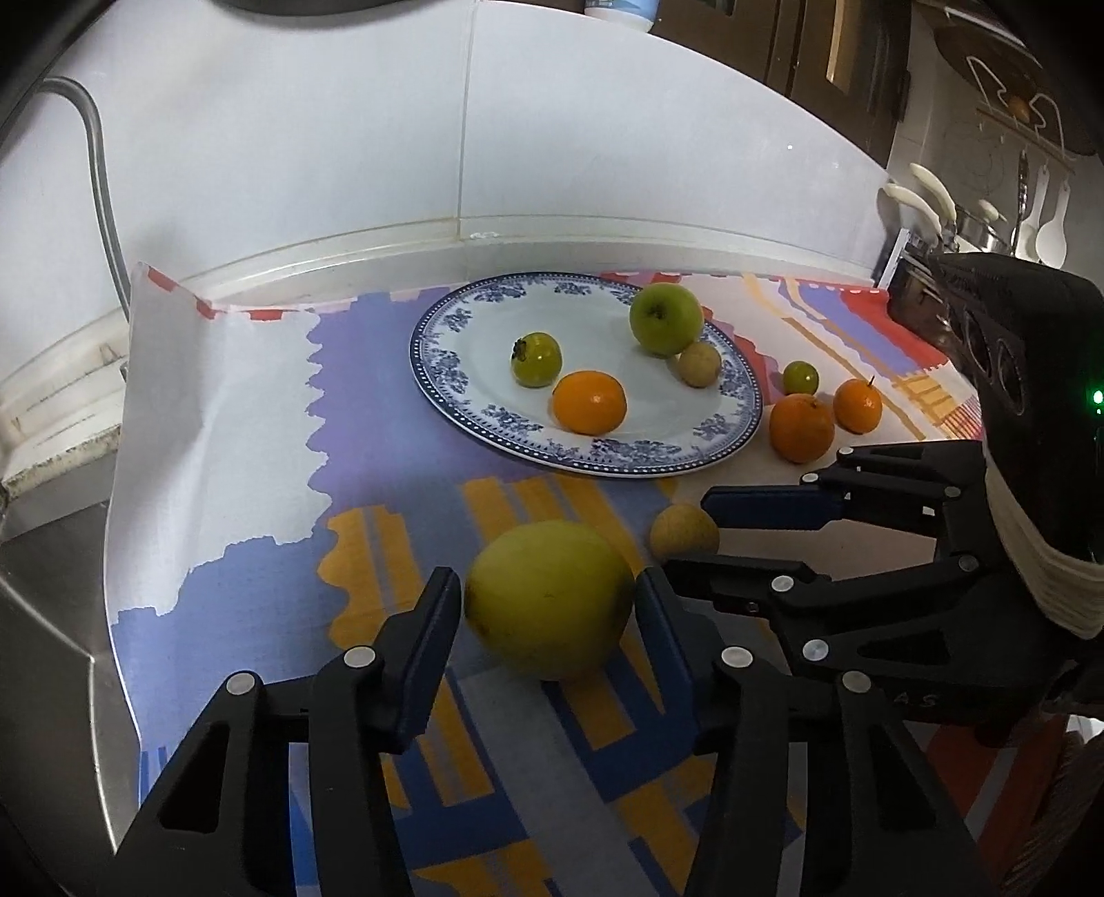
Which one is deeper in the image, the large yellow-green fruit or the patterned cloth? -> patterned cloth
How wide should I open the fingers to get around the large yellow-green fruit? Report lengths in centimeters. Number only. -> 4.5
